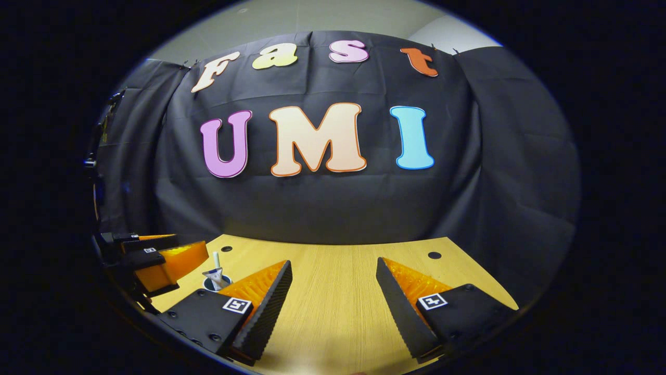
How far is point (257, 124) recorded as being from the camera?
1.863 ft

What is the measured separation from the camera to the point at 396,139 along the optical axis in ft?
1.886

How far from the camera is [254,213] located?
2.138 ft

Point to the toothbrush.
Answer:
(216, 259)

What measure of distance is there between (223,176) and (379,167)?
63.9 centimetres

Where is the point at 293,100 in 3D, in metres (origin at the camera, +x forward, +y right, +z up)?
(0.557, -0.162, 0.416)

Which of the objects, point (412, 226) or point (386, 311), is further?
point (412, 226)

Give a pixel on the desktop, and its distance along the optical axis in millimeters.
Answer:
(338, 291), 383 millimeters

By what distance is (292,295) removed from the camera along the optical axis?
36.6cm

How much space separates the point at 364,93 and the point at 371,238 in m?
0.682

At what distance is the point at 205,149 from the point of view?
0.538 meters

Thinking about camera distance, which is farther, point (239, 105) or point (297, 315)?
point (239, 105)

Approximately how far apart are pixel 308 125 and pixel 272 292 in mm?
602

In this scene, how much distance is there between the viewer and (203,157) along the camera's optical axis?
0.548m

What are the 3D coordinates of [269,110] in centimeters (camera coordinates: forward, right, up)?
(55.7, -25.6, 37.2)

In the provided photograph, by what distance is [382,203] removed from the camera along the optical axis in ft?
2.034

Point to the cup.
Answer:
(214, 284)

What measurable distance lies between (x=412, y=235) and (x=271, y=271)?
682 mm

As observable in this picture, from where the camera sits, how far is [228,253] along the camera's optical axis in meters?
0.545
